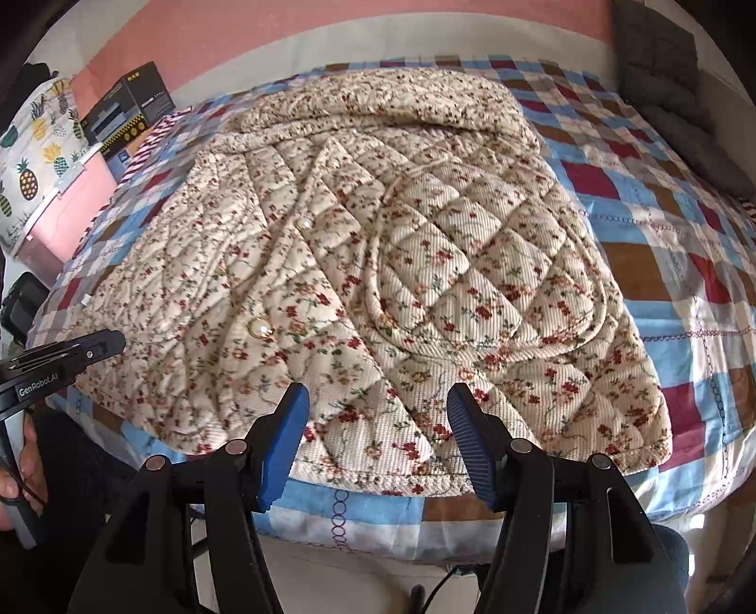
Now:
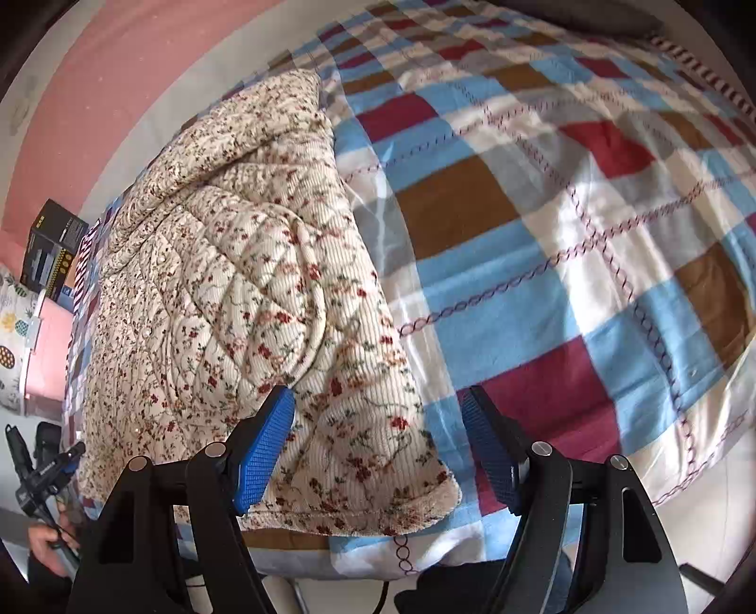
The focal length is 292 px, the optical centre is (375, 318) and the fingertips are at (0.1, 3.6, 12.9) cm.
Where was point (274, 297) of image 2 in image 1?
[566, 270]
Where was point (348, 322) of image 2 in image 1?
[621, 317]
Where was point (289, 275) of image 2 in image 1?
[578, 261]
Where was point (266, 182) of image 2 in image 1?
[504, 168]
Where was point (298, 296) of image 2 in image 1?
[588, 280]
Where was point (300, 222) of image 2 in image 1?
[567, 224]
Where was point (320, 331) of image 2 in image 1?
[604, 313]
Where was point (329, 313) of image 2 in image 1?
[607, 304]
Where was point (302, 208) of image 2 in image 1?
[560, 213]
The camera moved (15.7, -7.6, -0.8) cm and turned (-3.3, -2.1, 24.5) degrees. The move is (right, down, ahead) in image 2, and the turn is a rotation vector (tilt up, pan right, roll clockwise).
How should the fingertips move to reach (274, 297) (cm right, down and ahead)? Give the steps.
In image 1: (566, 270)
Lens distortion: too large to triangulate
Depth ~ 15.4 cm
Right of the camera ~ -5.6 cm
Down from the camera ~ -1.1 cm
From the fingertips = (right, down, depth) - fingertips = (-5.6, -1.1, 15.4) - (0.1, 3.6, 12.9) = (-5.7, -4.7, 2.5) cm
Would the fingertips close on that exact spot? no
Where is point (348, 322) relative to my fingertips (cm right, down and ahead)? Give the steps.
In image 1: (621, 317)
Lens distortion: too large to triangulate
Depth ~ 13.7 cm
Right of the camera = (x - centre x) * depth / focal length = (348 - 375) * 13.7 / 292 = -1.3 cm
Down from the camera = (y - centre y) * depth / focal length = (322 - 318) * 13.7 / 292 = 0.2 cm
From the fingertips = (right, down, depth) - fingertips = (-1.3, 0.2, 13.7) - (0.1, 3.6, 12.9) = (-1.4, -3.4, 0.8) cm
Would the fingertips close on that exact spot? no
